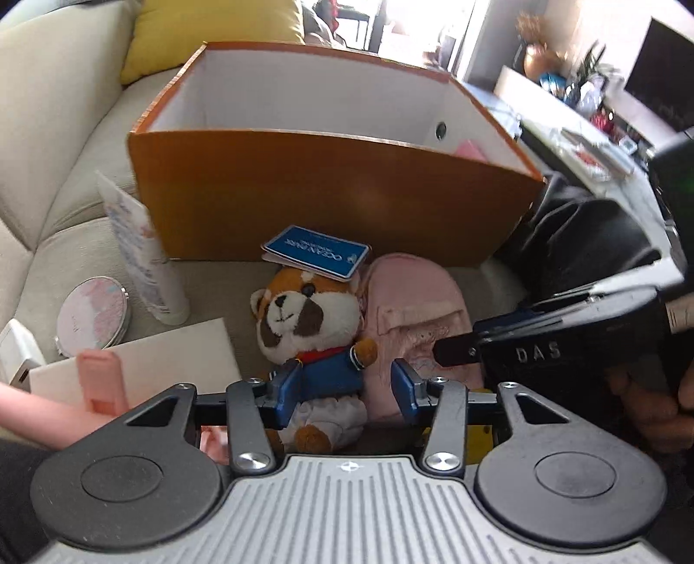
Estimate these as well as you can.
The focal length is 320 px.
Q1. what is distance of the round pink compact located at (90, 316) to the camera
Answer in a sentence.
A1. In this image, the depth of the round pink compact located at (90, 316) is roughly 6.6 in.

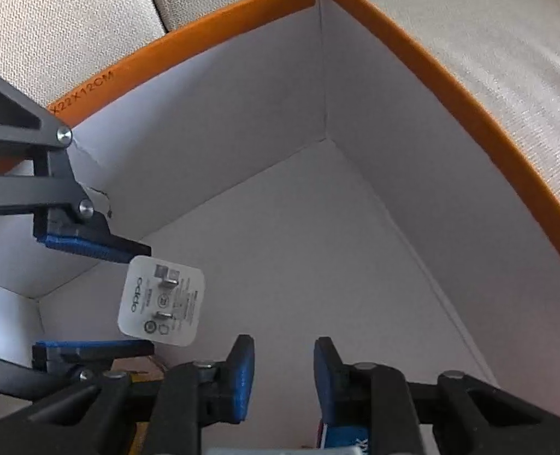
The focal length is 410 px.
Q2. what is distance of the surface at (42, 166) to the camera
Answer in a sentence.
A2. In this image, the depth of the surface at (42, 166) is roughly 4.9 in.

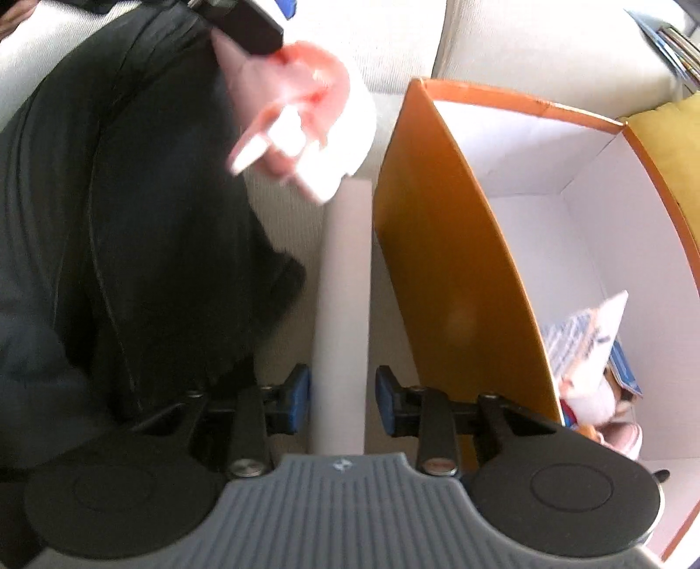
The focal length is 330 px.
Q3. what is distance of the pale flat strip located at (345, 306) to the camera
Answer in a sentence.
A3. In this image, the depth of the pale flat strip located at (345, 306) is roughly 5.7 in.

